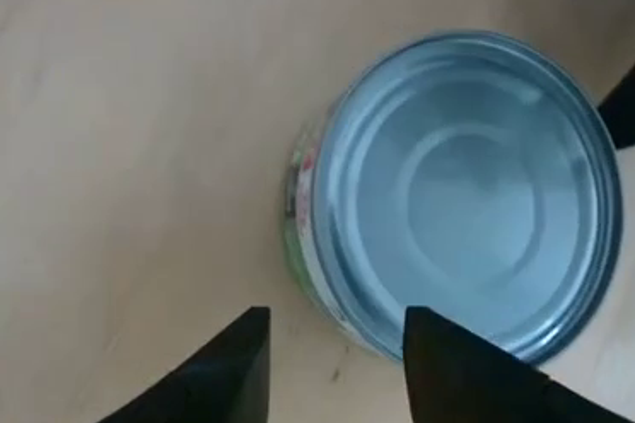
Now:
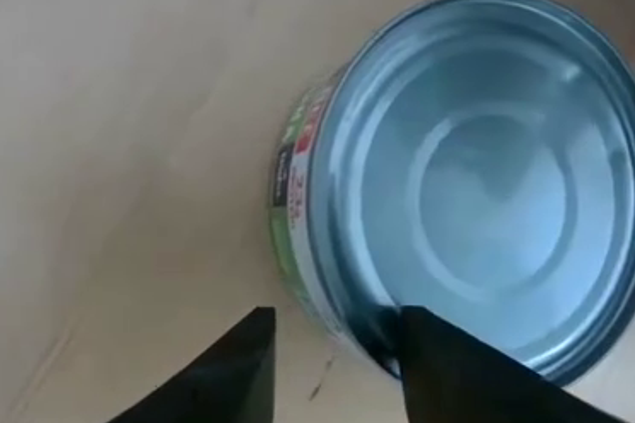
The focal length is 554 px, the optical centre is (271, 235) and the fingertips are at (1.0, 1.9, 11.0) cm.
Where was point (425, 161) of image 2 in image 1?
[411, 173]
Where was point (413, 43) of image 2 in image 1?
[396, 78]
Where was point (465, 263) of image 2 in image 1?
[451, 260]
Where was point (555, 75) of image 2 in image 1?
[520, 100]
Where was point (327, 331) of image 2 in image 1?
[338, 325]
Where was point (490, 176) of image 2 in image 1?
[468, 184]
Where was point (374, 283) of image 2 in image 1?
[374, 282]
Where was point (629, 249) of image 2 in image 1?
[595, 243]
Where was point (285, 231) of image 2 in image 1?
[296, 239]
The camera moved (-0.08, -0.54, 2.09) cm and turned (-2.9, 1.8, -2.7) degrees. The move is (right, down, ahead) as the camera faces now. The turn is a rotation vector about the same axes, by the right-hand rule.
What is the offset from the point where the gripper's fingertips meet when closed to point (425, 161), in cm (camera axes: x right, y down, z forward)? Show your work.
Same point in image 1: (411, 173)
Lens distortion: small
Without the rotation = (411, 173) rotated by (2.9, -1.8, 2.7) degrees = (397, 151)
Disparity in x = 397 − 425 = -28 px
Pixels from centre = 397 − 271 = 126 px
Depth = (focal length × move right − pixels from centre × move ahead) / disparity = (554 × (-0.08) − 126 × 2.09) / (-28) = (-44.32 − 263.34) / (-28) = -307.66 / (-28) = 11.0 cm
Right of the camera = (x − centre x) × depth / focal length = (425 − 271) × 11.0 / 554 = 3.1 cm
Down from the camera = (y − centre y) × depth / focal length = (161 − 235) × 11.0 / 554 = -1.5 cm
Offset = (right, down, depth) − fingertips = (3.1, -1.5, 11.0) − (1.0, 1.9, 11.0) = (2.1, -3.4, 0.0) cm
Is that point where the fingertips would close? no
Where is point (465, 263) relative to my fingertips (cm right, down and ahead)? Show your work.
Same point in image 1: (451, 260)
Lens distortion: small
Without the rotation = (451, 260) rotated by (2.9, -1.8, 2.7) degrees = (431, 240)
Disparity in x = 431 − 465 = -34 px
Pixels from centre = 431 − 271 = 160 px
Depth = (focal length × move right − pixels from centre × move ahead) / disparity = (554 × (-0.08) − 160 × 2.09) / (-34) = (-44.32 − 334.4) / (-34) = -378.72 / (-34) = 11.1 cm
Right of the camera = (x − centre x) × depth / focal length = (465 − 271) × 11.1 / 554 = 3.9 cm
Down from the camera = (y − centre y) × depth / focal length = (263 − 235) × 11.1 / 554 = 0.6 cm
Offset = (right, down, depth) − fingertips = (3.9, 0.6, 11.1) − (1.0, 1.9, 11.0) = (2.9, -1.3, 0.1) cm
Is that point where the fingertips would close? maybe
